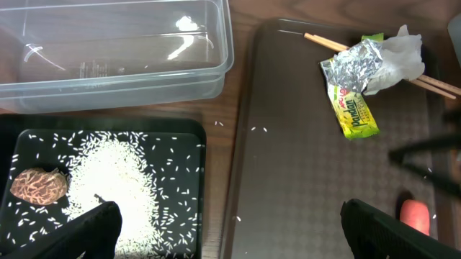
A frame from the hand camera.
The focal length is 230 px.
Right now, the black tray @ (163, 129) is 25.3 centimetres from the gripper tips.
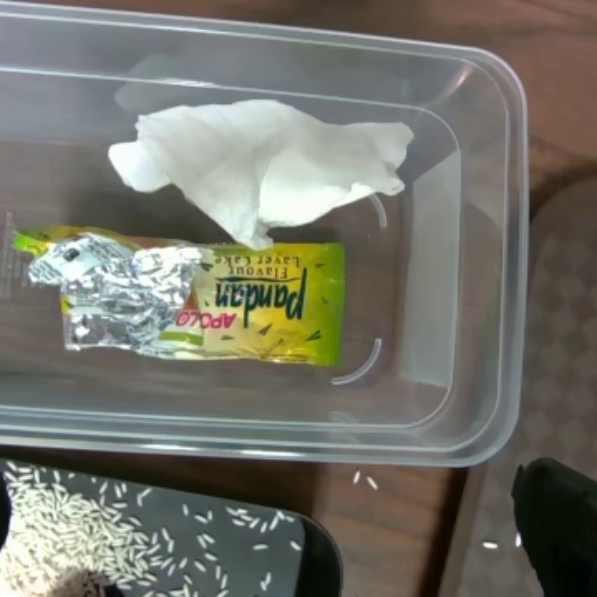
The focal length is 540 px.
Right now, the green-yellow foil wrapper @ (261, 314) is 14.8 centimetres from the gripper tips.
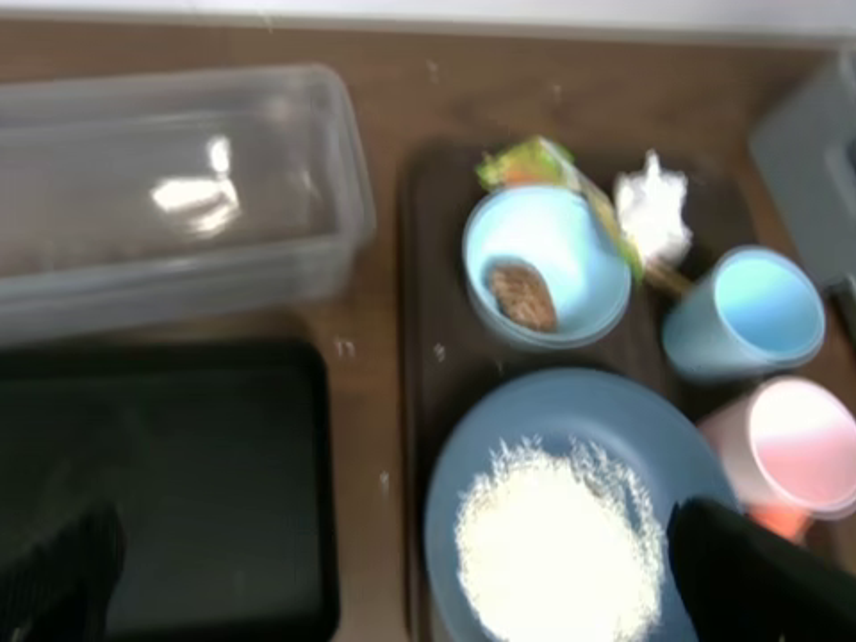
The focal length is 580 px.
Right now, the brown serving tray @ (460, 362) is 32.8 centimetres from the gripper tips.
